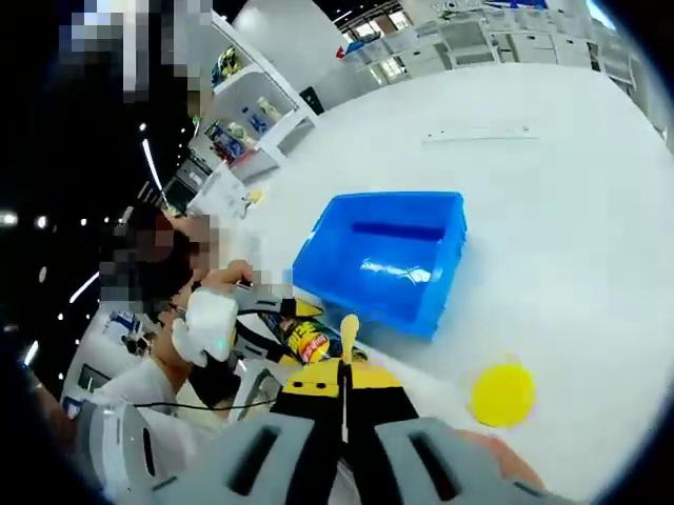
1. What's the camera depth reading for the surface at column 369, row 115?
[A] 18 inches
[B] 11 inches
[C] 7 inches
[D] 30 inches
[A] 18 inches
2. Looking at this photo, would you say the surface at column 509, row 167 is nearer to the camera than the surface at column 524, row 342?
[A] No
[B] Yes
[A] No
3. Please report how much more distance separates the camera from the surface at column 334, row 167 than from the surface at column 434, row 142.
[A] 8 inches
[B] 2 inches
[C] 3 inches
[D] 5 inches
[D] 5 inches
4. Could you estimate how far the surface at column 427, row 140 is from the camera?
[A] 40 inches
[B] 21 inches
[C] 11 inches
[C] 11 inches
5. Can you estimate how far the surface at column 369, row 115 is from the surface at column 532, row 245?
[A] 8 inches
[B] 19 inches
[C] 12 inches
[B] 19 inches
6. Length of the straight line joining the surface at column 509, row 167 and the surface at column 427, row 140? No need to be exact.
5 inches
7. Compute the depth of the surface at column 532, row 245 in camera coordinates.
[A] 1 inch
[B] 2 inches
[C] 5 inches
[D] 3 inches
[C] 5 inches
